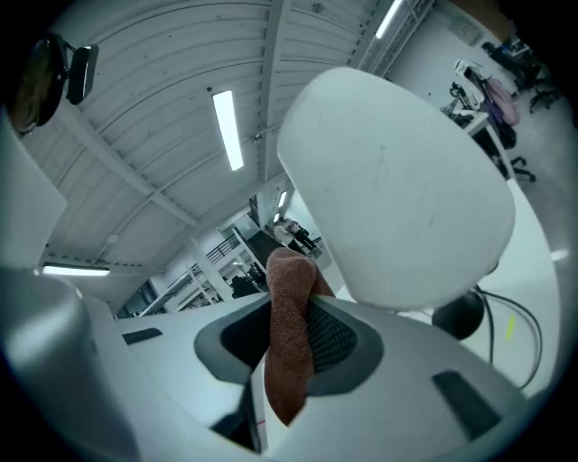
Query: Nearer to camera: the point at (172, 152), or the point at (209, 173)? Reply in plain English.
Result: That would be the point at (172, 152).
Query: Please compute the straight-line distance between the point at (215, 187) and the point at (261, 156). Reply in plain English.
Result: Somewhere around 1.18 m.
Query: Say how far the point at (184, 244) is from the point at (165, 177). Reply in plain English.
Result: Approximately 1.82 m.
